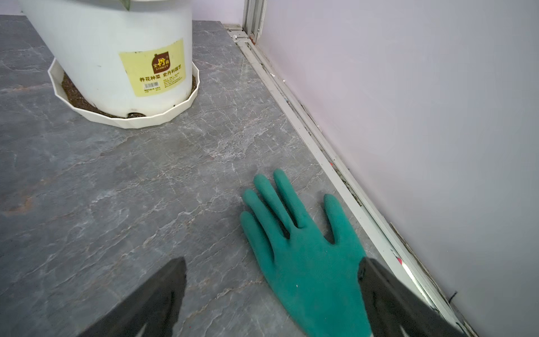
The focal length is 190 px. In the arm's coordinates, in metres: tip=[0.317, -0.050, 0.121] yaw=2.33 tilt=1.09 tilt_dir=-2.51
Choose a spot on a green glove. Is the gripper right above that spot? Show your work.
Green glove: at (309, 268)
Going straight down, the gripper lands at: (243, 288)
Offset right in the picture ~ 0.061 m
Offset up in the picture ~ 0.016 m
Picture right, in the arm's axes = (cos(yaw), sin(yaw)) = (cos(2.33), sin(2.33)) = (-0.688, 0.725)
Picture up, in the arm's axes = (-sin(yaw), cos(yaw)) = (-0.725, -0.688)
Move = offset right * picture right + offset up * picture up = 0.061 * (-0.688, 0.725) + 0.016 * (-0.725, -0.688) = (-0.054, 0.033) m
Target = tip + move = (0.317, -0.050) + (-0.054, 0.033) = (0.263, -0.017) m
Length of the move = sqrt((-0.054)**2 + 0.033**2) = 0.063 m
Lined up (within 0.02 m)? 0.063 >= 0.02, so no
